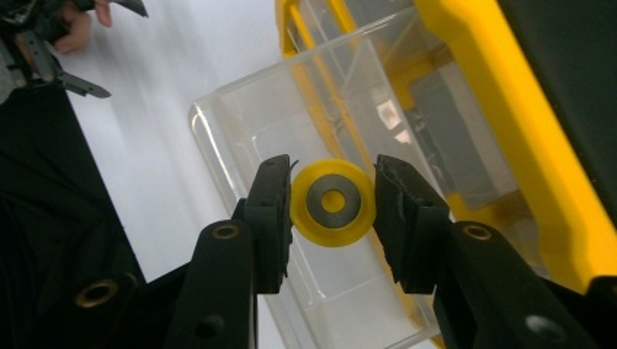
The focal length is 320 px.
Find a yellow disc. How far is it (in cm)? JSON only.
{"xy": [332, 194], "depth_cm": 9.2}
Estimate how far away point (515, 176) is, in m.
0.12
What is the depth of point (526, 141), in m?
0.10
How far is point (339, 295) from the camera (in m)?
0.41
